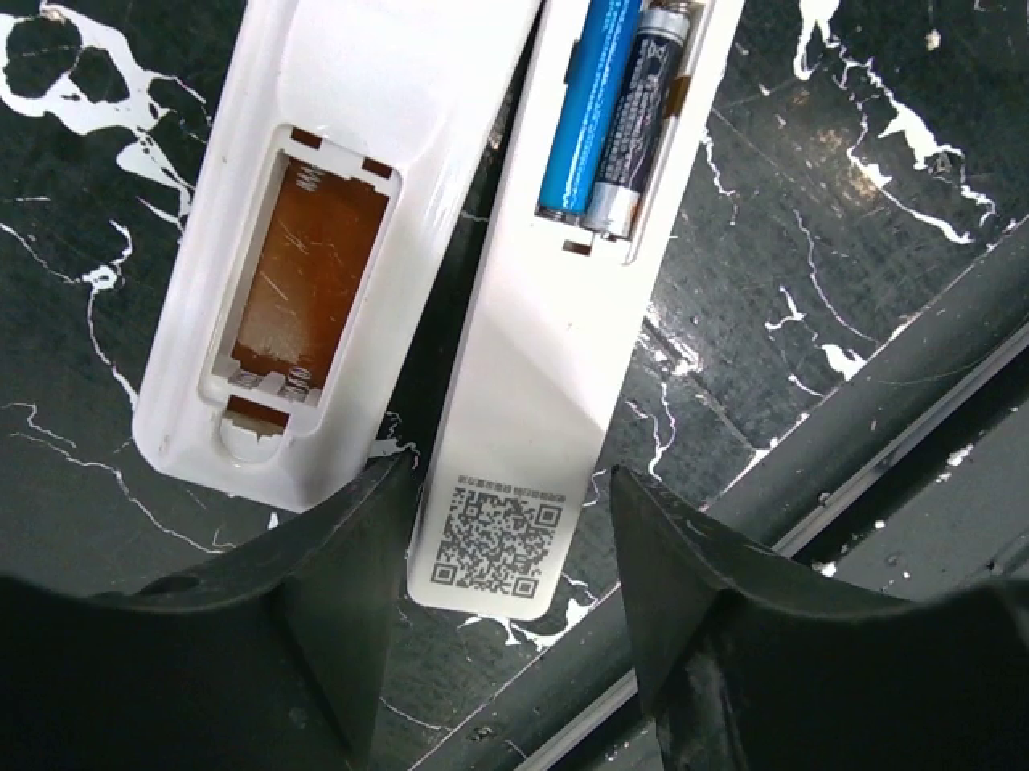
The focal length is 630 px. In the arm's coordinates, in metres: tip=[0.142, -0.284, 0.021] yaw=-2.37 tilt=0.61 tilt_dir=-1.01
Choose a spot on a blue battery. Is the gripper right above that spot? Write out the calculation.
Blue battery: pixel (605, 44)
Going straight down, the gripper lands at: (508, 472)
Error right in the picture ~ 0.016 m
Error up in the picture ~ 0.091 m
Picture right, in the arm's axes = (cos(yaw), sin(yaw)) = (cos(-2.37), sin(-2.37)) = (-0.717, -0.697)
Picture up, in the arm's axes = (-sin(yaw), cos(yaw)) = (0.697, -0.717)
Move = error right * picture right + error up * picture up = 0.016 * (-0.717, -0.697) + 0.091 * (0.697, -0.717) = (0.052, -0.076) m
Goal = tip + move = (0.142, -0.284) + (0.052, -0.076) = (0.194, -0.360) m
Distance to move = sqrt(0.052**2 + (-0.076)**2) = 0.092 m
Lined up (within 0.02 m)? 0.092 >= 0.02, so no
